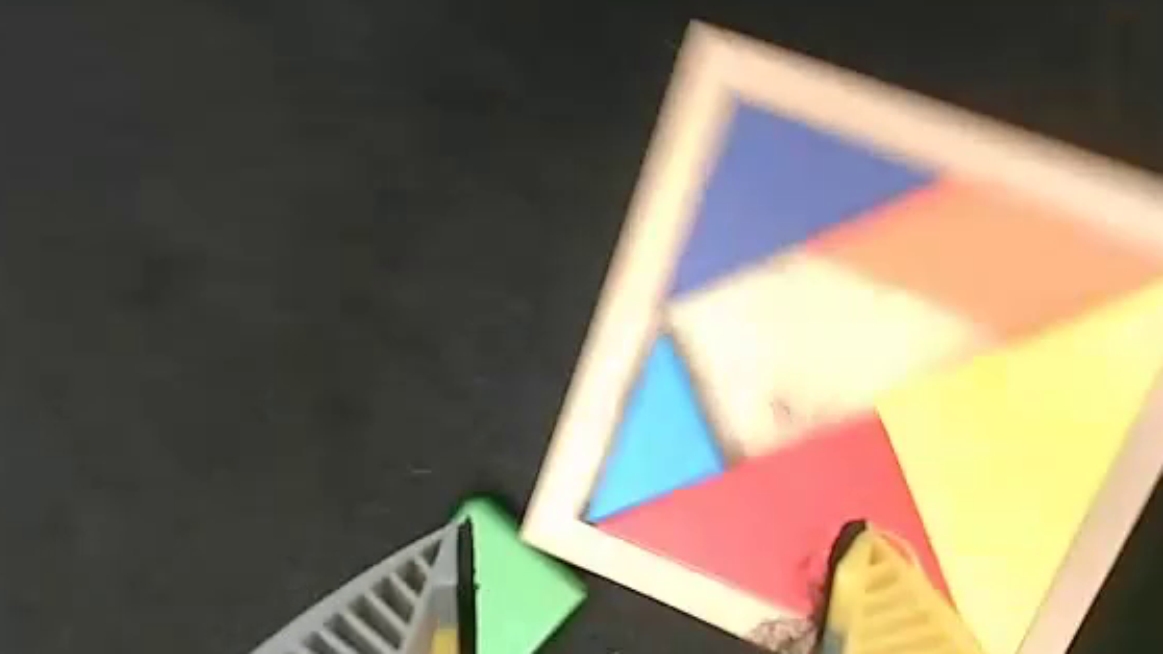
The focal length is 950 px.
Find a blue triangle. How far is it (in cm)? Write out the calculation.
Location: (786, 182)
Opposite edges: (745, 107), (805, 238)
Apparent size = √((805 - 745)² + (238 - 107)²) = 144 px
True size ≈ 3.0 cm
Distance from the camera = focal length · true size / apparent size = 950 · 3.0 / 144 = 19.8 cm
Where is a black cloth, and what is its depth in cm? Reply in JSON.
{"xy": [251, 203], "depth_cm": 22.4}
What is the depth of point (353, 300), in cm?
22.4
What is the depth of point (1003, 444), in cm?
20.1
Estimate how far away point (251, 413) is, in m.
0.234
